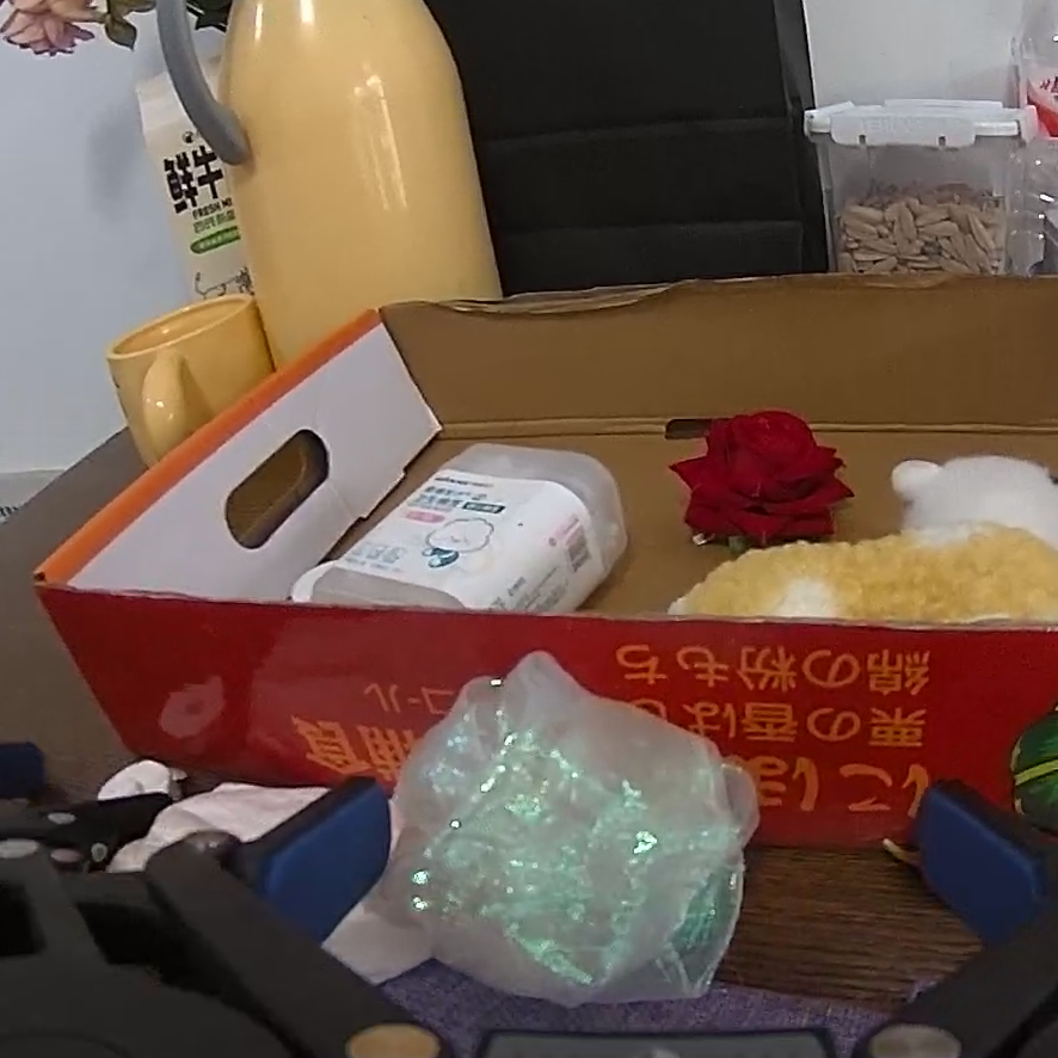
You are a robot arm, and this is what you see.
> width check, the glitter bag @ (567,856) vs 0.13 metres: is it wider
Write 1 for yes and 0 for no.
0
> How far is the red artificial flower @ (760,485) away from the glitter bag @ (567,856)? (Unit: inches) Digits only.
7.0
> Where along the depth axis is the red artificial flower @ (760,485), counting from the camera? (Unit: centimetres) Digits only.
29.2
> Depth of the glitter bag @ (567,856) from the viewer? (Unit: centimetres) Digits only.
13.7
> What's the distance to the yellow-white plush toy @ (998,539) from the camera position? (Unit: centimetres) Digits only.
18.7
